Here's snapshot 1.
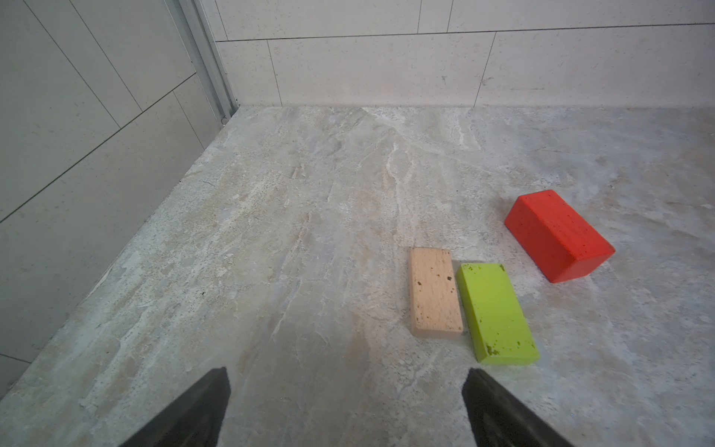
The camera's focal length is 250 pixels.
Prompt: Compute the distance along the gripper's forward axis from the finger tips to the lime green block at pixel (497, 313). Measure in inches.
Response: 2.4

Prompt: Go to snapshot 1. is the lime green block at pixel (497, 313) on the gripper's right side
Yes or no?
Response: yes

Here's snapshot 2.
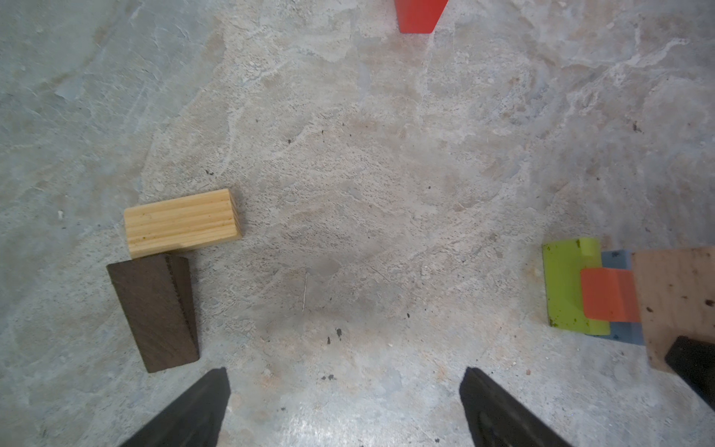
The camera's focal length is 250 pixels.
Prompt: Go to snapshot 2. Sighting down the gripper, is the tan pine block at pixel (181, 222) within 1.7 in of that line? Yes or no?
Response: no

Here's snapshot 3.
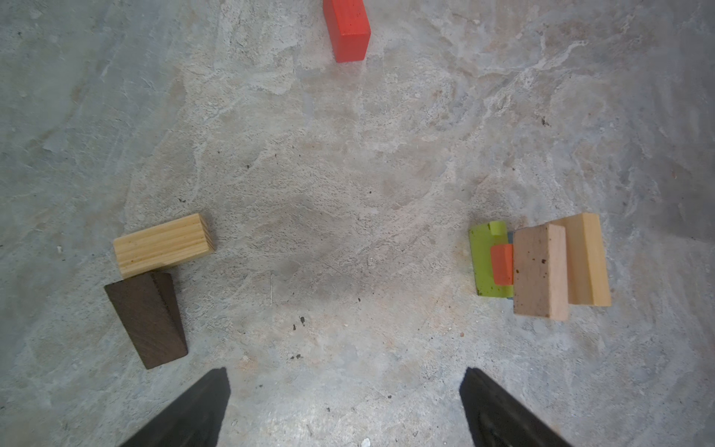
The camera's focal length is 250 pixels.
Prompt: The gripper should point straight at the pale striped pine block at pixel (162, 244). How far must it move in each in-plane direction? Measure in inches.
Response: 5.2 left and 0.0 up

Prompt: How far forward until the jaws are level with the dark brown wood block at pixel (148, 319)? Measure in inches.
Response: 2.9

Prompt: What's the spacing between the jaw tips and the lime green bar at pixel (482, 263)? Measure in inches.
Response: 7.1

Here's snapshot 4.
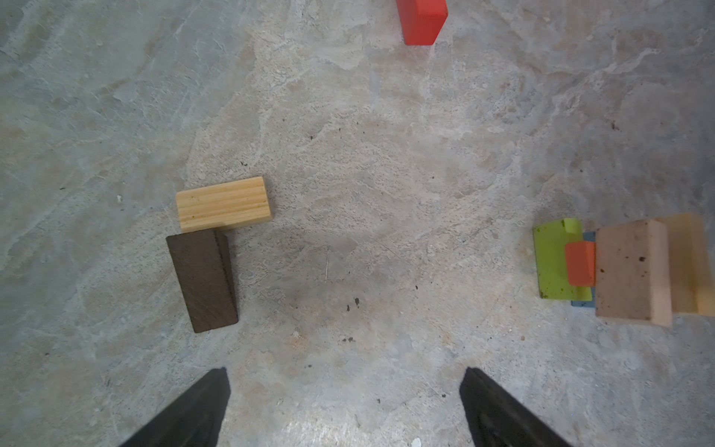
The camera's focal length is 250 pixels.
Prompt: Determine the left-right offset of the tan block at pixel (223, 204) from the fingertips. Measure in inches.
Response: 3.3 left

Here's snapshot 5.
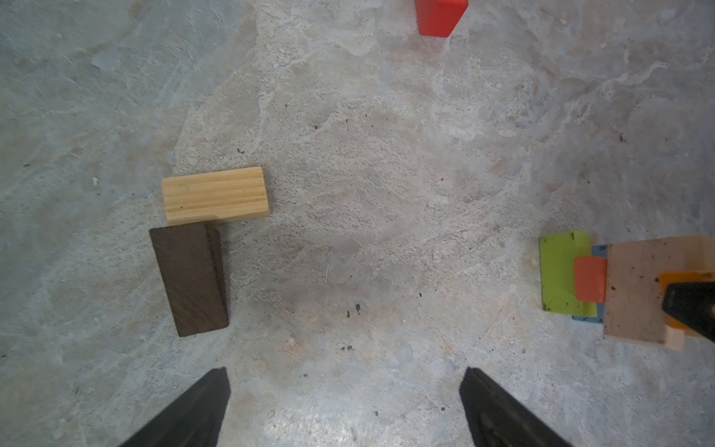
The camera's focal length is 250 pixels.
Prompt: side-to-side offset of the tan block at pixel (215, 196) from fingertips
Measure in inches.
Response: 3.2 left

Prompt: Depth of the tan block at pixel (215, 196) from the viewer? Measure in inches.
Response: 6.2

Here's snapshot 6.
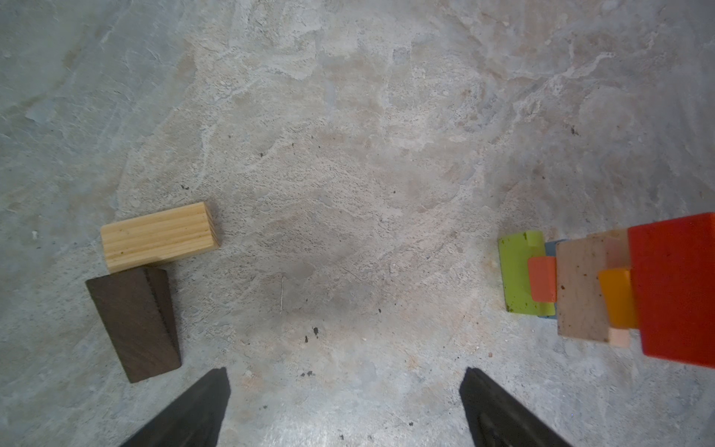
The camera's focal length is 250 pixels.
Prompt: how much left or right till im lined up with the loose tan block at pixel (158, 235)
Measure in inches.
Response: 4.6 left

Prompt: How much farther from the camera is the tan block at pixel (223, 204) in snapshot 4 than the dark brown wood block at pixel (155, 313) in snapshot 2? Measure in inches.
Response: 1.4

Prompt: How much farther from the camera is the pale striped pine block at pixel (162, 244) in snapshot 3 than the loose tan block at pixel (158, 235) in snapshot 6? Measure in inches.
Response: 1.0

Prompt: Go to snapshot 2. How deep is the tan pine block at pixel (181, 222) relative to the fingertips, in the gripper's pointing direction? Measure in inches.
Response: 3.1

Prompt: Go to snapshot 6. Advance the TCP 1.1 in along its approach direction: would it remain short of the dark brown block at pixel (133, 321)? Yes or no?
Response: yes

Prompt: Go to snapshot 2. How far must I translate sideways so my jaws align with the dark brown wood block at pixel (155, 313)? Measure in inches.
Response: 4.2 left

